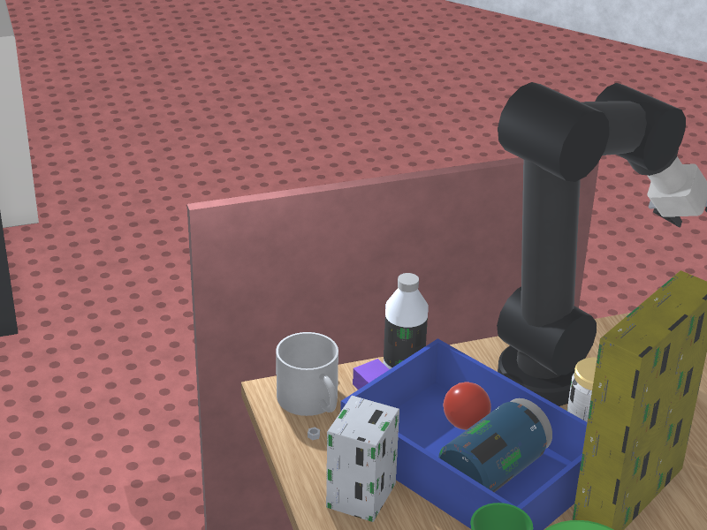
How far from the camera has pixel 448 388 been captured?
1929 millimetres

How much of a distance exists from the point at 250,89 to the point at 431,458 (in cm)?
289.4

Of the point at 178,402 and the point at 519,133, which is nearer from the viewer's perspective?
the point at 519,133

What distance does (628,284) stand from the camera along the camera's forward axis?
3516mm

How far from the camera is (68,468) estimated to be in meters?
2.878

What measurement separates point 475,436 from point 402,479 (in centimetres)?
12.0

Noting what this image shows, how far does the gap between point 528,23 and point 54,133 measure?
6.042 ft

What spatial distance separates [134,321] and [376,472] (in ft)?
5.817

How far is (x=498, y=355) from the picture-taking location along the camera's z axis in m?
2.006

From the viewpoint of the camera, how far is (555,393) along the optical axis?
6.193 feet

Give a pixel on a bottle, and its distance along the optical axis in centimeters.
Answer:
(405, 321), 189.9 centimeters

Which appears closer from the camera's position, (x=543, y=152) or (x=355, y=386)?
(x=543, y=152)

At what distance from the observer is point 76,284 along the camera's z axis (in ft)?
11.356

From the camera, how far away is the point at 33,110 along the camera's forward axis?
4.275 meters

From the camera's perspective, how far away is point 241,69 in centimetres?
456.6

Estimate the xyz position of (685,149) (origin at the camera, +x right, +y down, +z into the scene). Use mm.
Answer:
(1035, -360, 4149)

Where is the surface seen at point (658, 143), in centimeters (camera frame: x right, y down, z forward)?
(43.2, -17.2, 188.3)

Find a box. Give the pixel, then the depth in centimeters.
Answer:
[642,403], 157.6 centimeters
